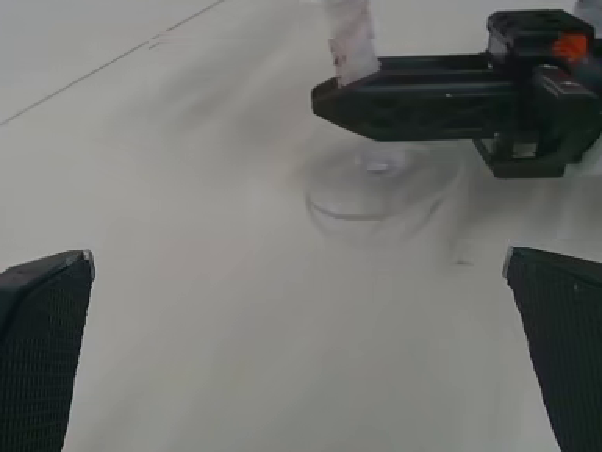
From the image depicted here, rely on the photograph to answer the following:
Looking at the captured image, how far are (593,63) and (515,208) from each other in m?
0.07

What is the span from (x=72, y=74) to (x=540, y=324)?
30.6 centimetres

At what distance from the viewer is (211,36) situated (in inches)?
14.78

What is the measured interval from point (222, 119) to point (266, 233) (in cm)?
8.4

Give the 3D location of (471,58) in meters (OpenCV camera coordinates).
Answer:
(0.068, -0.068, 0.254)

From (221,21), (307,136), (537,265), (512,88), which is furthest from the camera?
(221,21)

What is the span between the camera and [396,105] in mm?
237

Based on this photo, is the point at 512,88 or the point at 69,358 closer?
the point at 69,358

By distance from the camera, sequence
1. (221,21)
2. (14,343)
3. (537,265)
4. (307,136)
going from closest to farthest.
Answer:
(14,343)
(537,265)
(307,136)
(221,21)

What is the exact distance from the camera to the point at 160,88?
33.3 cm

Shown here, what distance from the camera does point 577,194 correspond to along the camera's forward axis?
0.964ft

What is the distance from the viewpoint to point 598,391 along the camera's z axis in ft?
0.27

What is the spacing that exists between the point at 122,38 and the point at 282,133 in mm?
134

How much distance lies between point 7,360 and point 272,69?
304mm

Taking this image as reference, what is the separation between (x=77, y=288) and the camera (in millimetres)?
94

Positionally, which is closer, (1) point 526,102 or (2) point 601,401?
(2) point 601,401

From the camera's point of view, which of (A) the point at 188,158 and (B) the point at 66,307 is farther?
(A) the point at 188,158

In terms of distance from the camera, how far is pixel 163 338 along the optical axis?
219 millimetres

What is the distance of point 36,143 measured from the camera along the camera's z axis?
29.0 cm

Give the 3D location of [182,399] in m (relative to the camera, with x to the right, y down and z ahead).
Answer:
(-0.040, 0.058, 0.203)

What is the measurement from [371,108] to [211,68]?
5.68 inches

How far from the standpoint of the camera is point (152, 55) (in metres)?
0.36

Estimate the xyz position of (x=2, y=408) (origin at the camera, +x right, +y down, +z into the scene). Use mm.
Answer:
(-33, 20, 65)
